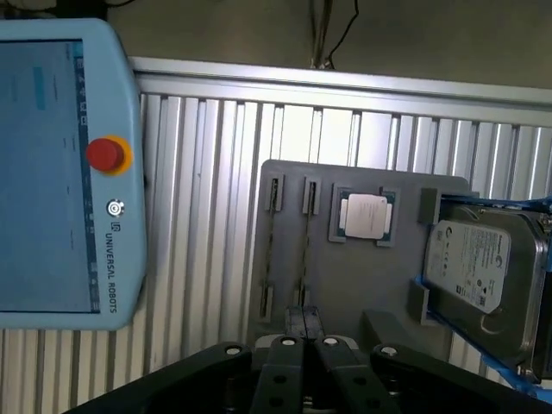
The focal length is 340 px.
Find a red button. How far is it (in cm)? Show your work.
Location: (106, 154)
Opposite edges: (86, 155), (123, 155)
Size in pixels = 123 - 86 = 37 px
Physical size ≈ 3.1 cm
Depth = focal length * physical size / size in pixels = 340 * 3.1 / 37 = 28.5 cm
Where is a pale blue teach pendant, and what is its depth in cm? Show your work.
Location: (116, 113)
Opposite edges: (73, 19), (73, 329)
Size in pixels = 329 - 19 = 310 px
Physical size ≈ 29.5 cm
Depth = focal length * physical size / size in pixels = 340 * 29.5 / 310 = 32.4 cm
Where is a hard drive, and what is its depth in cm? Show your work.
Location: (479, 268)
Opposite edges: (486, 351), (489, 205)
Size in pixels = sqrt((489 - 486)^2 + (351 - 205)^2) = 146 px
Physical size ≈ 10.3 cm
Depth = focal length * physical size / size in pixels = 340 * 10.3 / 146 = 24.0 cm
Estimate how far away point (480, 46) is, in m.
1.134
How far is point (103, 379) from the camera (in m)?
0.370
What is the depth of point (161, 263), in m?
0.362
